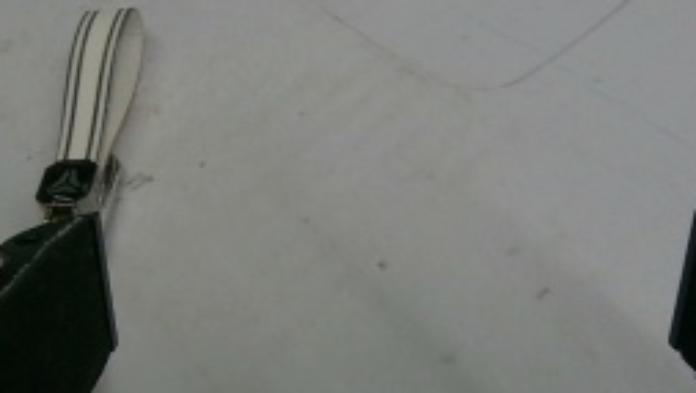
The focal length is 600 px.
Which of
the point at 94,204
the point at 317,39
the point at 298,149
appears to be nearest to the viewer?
the point at 94,204

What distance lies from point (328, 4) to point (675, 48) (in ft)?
0.427

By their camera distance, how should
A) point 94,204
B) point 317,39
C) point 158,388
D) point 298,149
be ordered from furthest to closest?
point 317,39, point 298,149, point 94,204, point 158,388

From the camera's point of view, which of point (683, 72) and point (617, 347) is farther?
point (683, 72)

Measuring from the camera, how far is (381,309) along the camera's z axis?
0.537 feet

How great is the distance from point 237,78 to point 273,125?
0.091ft

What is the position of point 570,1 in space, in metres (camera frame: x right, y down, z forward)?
(0.087, -0.076, 0.238)

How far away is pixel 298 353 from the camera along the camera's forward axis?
0.157 meters

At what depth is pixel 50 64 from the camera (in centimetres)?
22.5

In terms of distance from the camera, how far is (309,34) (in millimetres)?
231

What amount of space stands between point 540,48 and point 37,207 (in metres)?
0.183

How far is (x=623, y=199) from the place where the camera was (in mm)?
183

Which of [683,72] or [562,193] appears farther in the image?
[683,72]

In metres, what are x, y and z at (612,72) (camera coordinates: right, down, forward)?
(0.093, -0.044, 0.215)

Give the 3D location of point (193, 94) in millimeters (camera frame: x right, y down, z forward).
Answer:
(-55, -36, 213)

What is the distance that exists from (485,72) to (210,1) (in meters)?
0.115

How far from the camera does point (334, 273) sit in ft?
0.560

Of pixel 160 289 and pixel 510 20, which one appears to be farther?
pixel 510 20

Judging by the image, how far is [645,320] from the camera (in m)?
0.161

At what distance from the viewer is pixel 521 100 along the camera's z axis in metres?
0.208

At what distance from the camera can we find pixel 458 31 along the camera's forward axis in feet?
0.753

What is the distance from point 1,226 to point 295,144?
0.096m
